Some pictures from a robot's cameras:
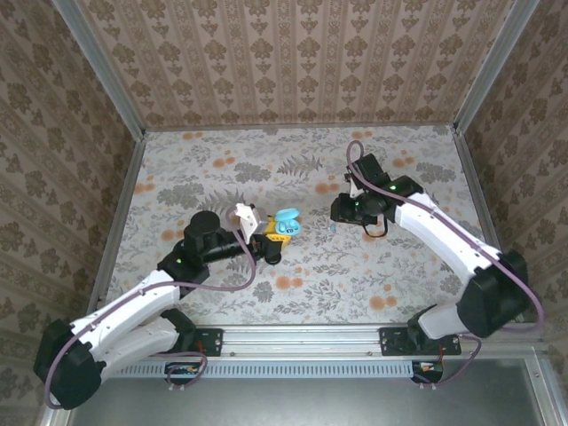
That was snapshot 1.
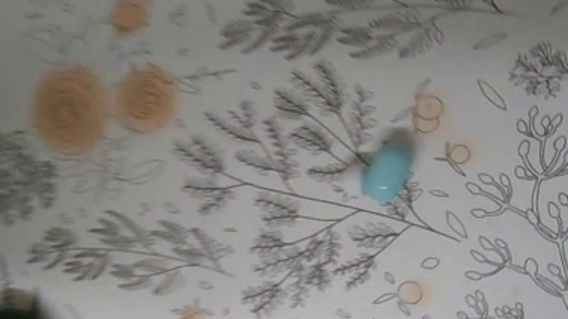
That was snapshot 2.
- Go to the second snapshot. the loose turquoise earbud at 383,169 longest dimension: 0.9 in
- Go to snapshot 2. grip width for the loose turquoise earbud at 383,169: 0.6 in
